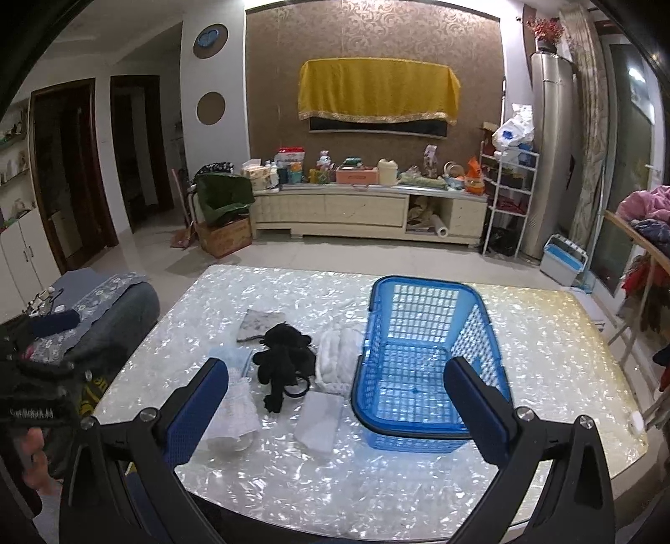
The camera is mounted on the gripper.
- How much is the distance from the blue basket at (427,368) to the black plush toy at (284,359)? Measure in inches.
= 9.5
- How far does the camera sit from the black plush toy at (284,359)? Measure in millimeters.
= 388
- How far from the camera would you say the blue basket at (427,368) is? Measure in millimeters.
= 412
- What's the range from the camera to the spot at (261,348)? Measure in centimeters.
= 46.6
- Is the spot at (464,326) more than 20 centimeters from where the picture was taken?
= yep
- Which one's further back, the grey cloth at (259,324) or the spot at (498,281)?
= spot at (498,281)
